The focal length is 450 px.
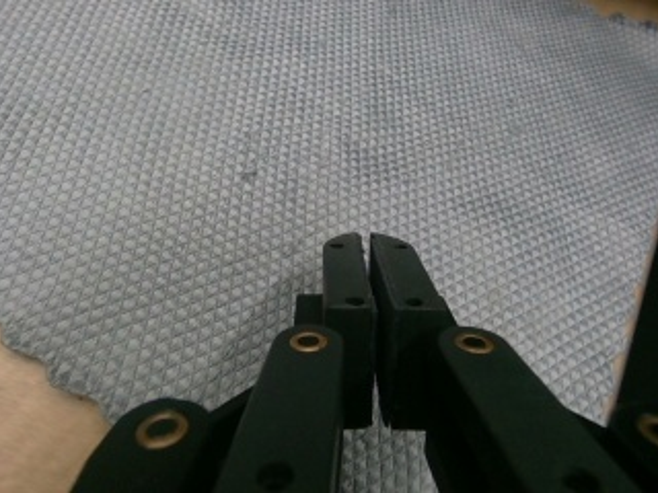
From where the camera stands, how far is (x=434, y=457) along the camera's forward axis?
77 mm

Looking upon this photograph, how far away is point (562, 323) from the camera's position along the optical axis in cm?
15.7

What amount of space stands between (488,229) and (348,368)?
10.6 cm

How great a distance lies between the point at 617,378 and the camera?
0.503 ft

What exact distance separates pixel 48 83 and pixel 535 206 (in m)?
0.190

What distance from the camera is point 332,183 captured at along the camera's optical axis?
165 mm

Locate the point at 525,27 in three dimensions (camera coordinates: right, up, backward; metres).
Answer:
(0.102, 0.113, -0.231)

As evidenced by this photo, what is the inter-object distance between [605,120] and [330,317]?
7.89 inches

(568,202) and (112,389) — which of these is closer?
(112,389)

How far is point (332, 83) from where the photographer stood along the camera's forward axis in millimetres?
186

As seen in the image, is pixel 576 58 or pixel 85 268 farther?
pixel 576 58

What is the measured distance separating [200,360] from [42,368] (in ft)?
0.145

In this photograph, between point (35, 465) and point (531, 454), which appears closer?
point (531, 454)

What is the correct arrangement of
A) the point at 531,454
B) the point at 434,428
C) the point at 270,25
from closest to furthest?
1. the point at 531,454
2. the point at 434,428
3. the point at 270,25

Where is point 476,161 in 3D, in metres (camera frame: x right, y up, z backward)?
(0.060, 0.035, -0.184)

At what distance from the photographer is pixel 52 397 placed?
0.120 metres

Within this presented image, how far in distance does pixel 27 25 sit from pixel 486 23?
0.205 metres

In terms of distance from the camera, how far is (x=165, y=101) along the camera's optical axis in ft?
0.546

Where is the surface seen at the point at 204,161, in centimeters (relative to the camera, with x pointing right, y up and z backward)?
(-4.4, 3.0, -15.7)

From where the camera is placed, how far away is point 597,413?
0.145 metres

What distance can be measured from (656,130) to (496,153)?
0.097 meters

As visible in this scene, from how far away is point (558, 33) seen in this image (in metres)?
0.235

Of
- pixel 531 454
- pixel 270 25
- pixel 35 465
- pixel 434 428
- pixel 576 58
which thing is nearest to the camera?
pixel 531 454
